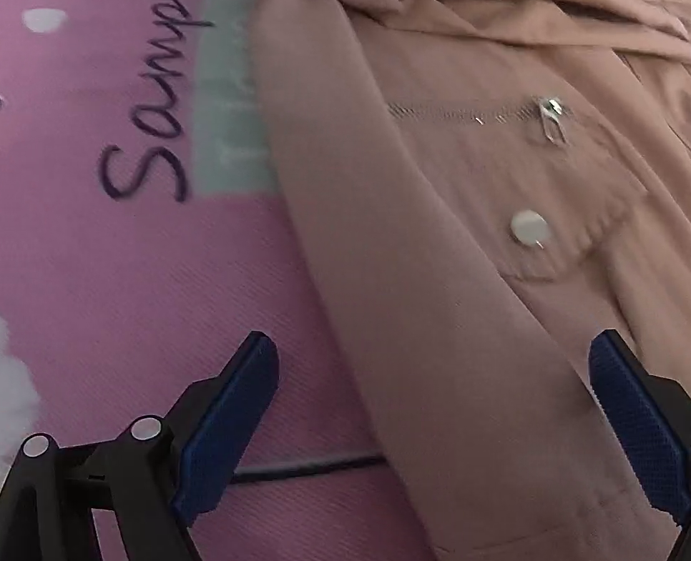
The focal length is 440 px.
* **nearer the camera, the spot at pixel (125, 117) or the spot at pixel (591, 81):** the spot at pixel (125, 117)
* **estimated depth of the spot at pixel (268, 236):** 0.144 m
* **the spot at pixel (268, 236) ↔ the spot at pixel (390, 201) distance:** 0.044 m
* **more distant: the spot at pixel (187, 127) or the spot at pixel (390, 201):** the spot at pixel (187, 127)
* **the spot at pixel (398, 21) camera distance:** 0.189 m
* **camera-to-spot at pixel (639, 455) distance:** 0.073 m
